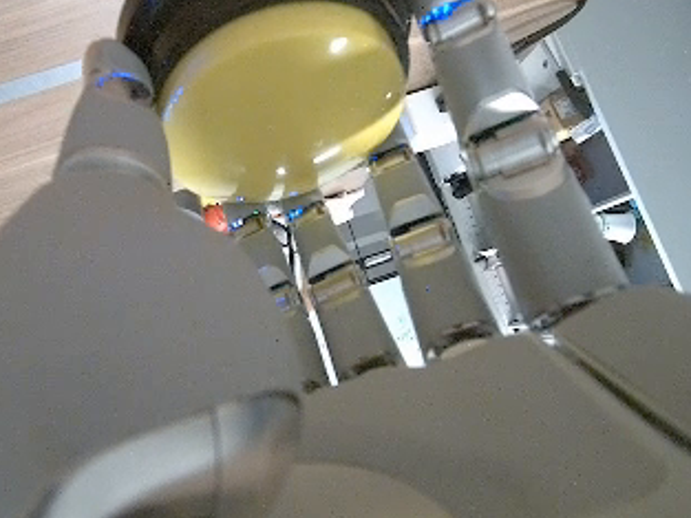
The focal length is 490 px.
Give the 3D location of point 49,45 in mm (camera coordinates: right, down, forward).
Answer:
(-175, -117, 258)

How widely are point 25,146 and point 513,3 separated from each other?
16.85 inches

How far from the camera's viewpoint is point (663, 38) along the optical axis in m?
1.615

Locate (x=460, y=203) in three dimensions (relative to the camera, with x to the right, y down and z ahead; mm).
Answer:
(486, -231, 2361)

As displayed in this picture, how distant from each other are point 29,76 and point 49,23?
0.157 feet

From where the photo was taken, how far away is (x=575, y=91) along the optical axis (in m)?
1.573

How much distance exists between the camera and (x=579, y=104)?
5.194ft

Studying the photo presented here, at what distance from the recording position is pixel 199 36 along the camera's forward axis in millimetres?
103

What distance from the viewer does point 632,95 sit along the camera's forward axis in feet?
5.142

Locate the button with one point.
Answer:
[274,78]

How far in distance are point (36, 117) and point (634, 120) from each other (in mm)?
1621

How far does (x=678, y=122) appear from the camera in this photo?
1.588 m

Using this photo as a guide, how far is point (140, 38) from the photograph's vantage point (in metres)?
0.105

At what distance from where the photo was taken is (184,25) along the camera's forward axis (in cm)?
10.3
